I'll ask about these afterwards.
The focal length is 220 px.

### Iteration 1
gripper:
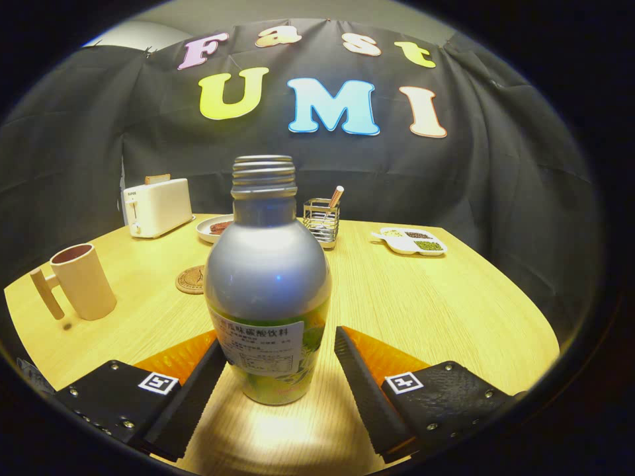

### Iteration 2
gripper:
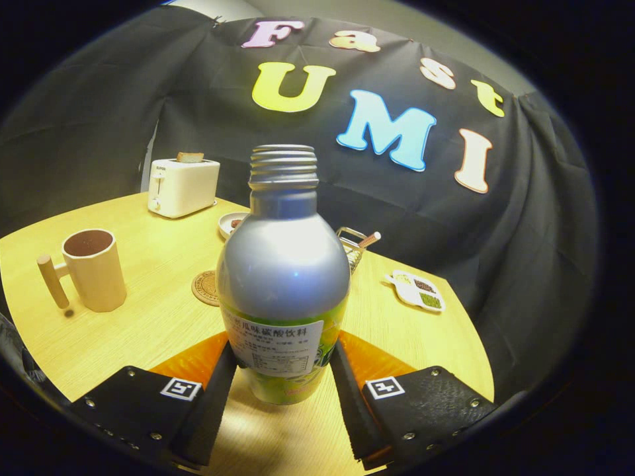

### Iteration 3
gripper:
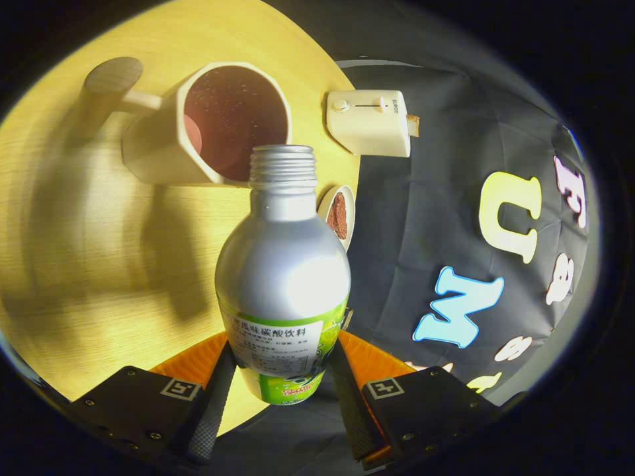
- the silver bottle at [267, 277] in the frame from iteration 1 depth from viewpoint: 7.7 cm
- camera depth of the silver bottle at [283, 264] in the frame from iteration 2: 7.7 cm
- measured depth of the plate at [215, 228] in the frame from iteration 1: 52.2 cm
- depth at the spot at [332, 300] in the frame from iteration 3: 8.7 cm
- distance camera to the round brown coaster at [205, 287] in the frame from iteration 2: 28.6 cm
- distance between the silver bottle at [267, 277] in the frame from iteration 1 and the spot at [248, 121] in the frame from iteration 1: 82.8 cm
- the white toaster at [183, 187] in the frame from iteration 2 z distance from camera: 49.6 cm
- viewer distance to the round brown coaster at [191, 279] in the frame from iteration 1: 27.7 cm
